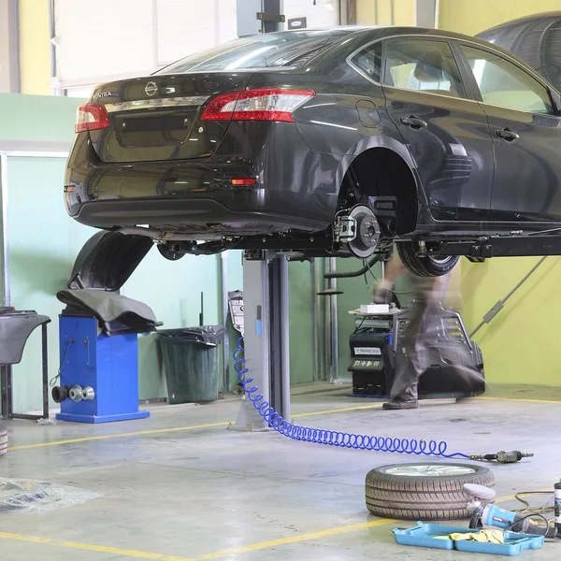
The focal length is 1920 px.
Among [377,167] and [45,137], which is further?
[45,137]

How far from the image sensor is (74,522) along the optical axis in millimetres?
9696

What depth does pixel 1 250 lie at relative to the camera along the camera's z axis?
692 inches

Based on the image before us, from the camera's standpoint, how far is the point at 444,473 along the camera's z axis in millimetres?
9960

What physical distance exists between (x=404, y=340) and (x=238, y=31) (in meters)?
3.90

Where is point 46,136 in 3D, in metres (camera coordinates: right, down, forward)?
(-2.20, -1.35, 18.05)

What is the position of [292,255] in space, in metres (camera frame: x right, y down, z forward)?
(0.08, -0.18, 13.99)

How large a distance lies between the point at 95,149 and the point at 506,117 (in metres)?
2.75

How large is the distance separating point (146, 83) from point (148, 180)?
0.72 meters

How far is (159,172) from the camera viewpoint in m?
9.26

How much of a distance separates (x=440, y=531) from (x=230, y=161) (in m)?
1.98

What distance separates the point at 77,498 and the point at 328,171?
8.47 feet

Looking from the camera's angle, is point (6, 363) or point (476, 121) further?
point (6, 363)

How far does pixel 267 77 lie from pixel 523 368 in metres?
12.7

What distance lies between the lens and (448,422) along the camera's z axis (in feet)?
52.9

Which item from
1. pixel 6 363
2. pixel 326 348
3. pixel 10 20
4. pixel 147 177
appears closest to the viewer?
pixel 147 177

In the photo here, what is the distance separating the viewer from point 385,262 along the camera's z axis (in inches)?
799

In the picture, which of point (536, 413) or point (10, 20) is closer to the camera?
point (536, 413)

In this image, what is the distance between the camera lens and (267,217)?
9025mm

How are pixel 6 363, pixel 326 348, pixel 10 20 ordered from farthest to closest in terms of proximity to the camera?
pixel 10 20 > pixel 326 348 > pixel 6 363

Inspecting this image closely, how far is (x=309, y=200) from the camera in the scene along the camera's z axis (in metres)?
9.24

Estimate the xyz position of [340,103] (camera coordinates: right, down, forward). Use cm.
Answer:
(30, -89, 967)

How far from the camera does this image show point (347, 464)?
1258 cm
